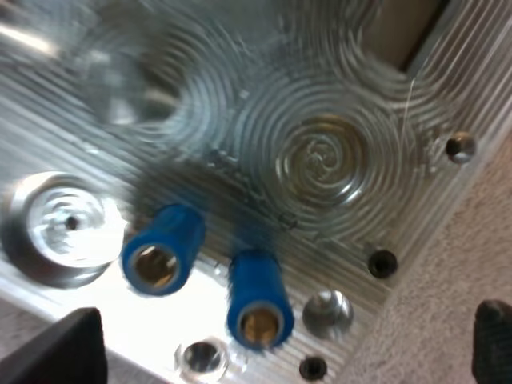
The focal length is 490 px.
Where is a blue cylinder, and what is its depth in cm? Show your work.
Position in the image: (158, 256)
Opposite edges: (145, 229), (189, 273)
Apparent size = √((189 - 145)² + (273 - 229)²) = 62 px
Real size ≈ 1.6 cm
Distance = focal length × real size / apparent size = 490 × 1.6 / 62 = 12.6 cm
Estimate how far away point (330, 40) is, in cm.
15.8
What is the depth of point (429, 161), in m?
0.169
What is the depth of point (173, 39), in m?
0.155
